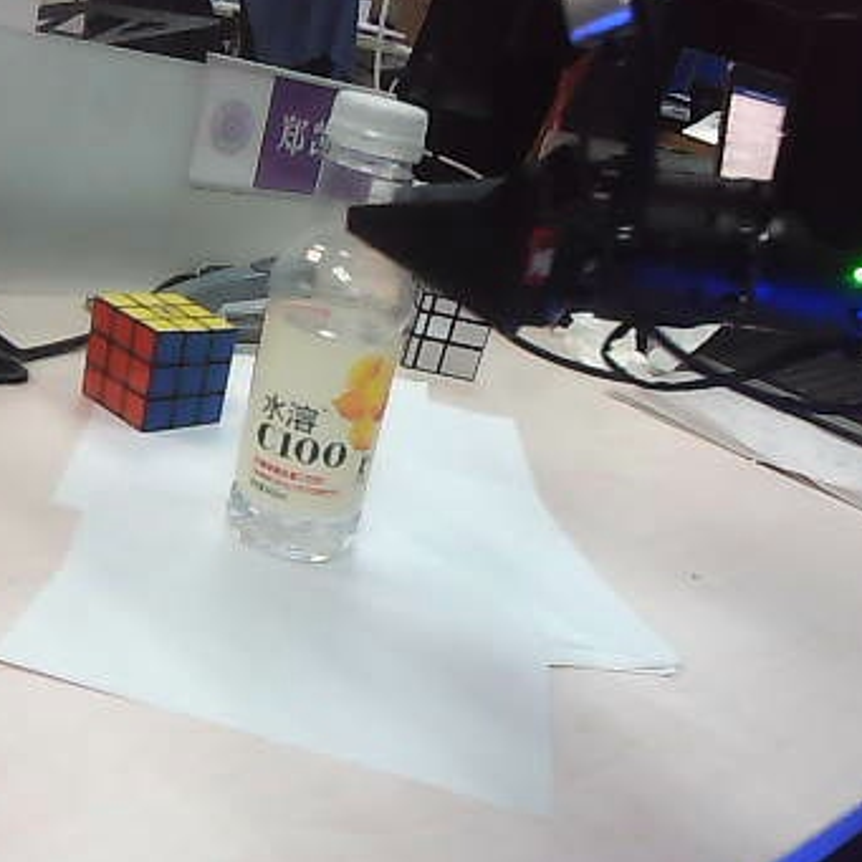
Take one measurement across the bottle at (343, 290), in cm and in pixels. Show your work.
Real size ≈ 20.1 cm
Edges: (290, 556), (382, 97)
Apparent size = √((382 − 290)² + (556 − 97)²) = 468 px
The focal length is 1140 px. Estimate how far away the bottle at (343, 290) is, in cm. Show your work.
Depth = focal length × real size ÷ apparent size = 1140 × 20.1 ÷ 468 = 49.0 cm
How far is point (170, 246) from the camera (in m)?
0.839
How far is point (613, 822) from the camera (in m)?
0.415
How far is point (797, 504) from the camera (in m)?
0.794
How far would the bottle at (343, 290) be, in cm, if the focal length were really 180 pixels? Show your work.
Depth = focal length × real size ÷ apparent size = 180 × 20.1 ÷ 468 = 7.7 cm
